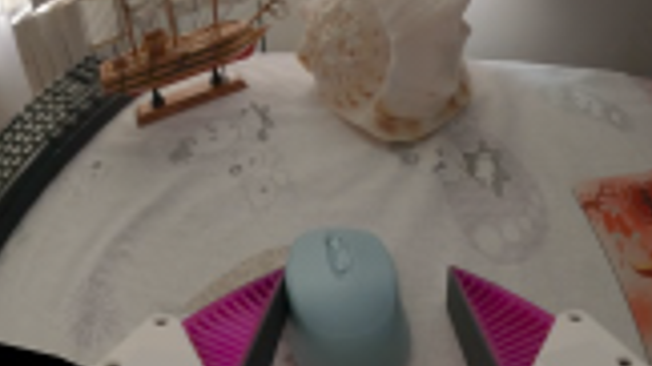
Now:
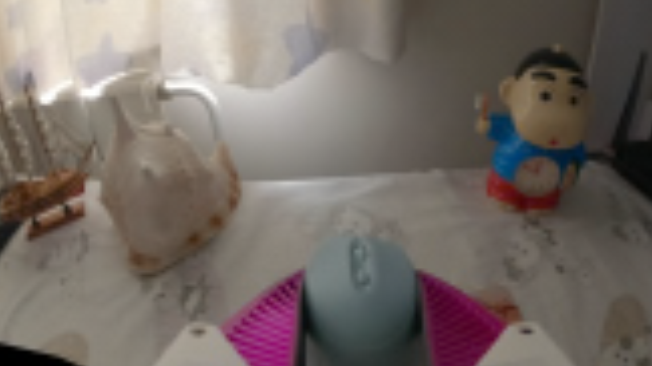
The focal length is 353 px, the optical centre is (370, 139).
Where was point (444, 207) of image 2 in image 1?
[642, 99]
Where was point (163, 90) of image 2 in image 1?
out of view
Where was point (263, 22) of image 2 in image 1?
out of view
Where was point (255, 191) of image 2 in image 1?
[478, 66]
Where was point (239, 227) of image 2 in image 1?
[487, 96]
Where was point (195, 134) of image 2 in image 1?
hidden
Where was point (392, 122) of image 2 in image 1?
[548, 34]
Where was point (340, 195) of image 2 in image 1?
[561, 78]
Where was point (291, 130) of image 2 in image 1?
hidden
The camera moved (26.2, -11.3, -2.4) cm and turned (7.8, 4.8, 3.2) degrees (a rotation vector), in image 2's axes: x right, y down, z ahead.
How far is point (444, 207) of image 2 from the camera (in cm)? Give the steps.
Match in image 1: (642, 99)
Lens distortion: too large to triangulate
Depth: about 46.1 cm
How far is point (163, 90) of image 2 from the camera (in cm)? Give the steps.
Match in image 1: out of view, so can't triangulate
Depth: about 58.5 cm
